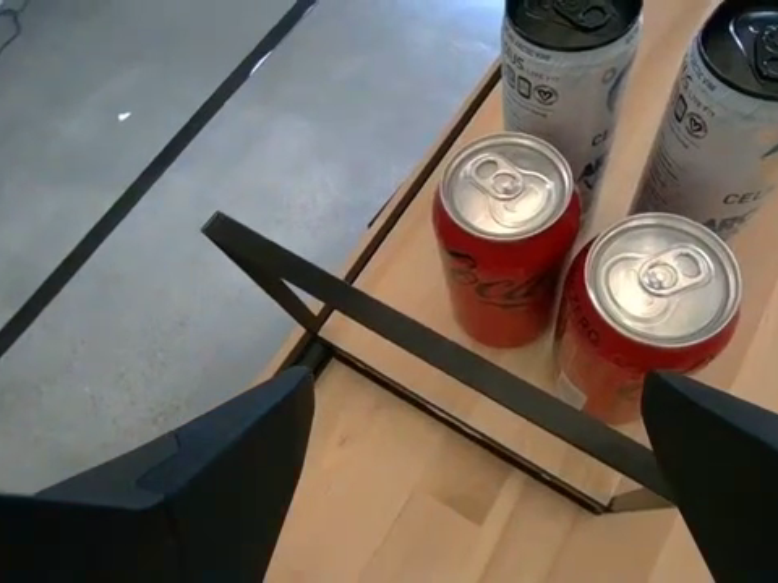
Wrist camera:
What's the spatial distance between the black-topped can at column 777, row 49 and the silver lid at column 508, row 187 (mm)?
106 mm
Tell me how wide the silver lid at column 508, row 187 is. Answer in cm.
5.4 cm
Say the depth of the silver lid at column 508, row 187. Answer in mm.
218 mm
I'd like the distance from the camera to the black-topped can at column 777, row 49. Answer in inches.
7.3 in
